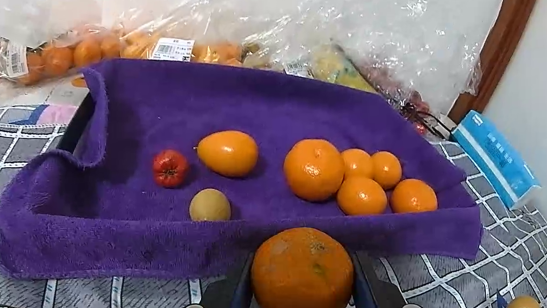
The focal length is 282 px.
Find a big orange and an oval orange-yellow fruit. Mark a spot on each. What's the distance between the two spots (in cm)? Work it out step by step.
Big orange: pixel (313, 168), depth: about 18.7 cm
Oval orange-yellow fruit: pixel (227, 152), depth: about 18.3 cm
Difference across the image: about 5.8 cm
Depth difference = 18.7 - 18.3 = 0.4 cm
Straight-line distance = sqrt(difference across the image^2 + depth difference^2) = sqrt(5.8^2 + 0.4^2) = 5.8 cm
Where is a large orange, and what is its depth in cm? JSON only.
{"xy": [301, 277], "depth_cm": 9.5}
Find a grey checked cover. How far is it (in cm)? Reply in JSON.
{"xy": [79, 307], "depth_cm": 9.6}
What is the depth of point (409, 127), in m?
0.31
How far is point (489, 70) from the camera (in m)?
0.53
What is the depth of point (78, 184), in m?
0.13
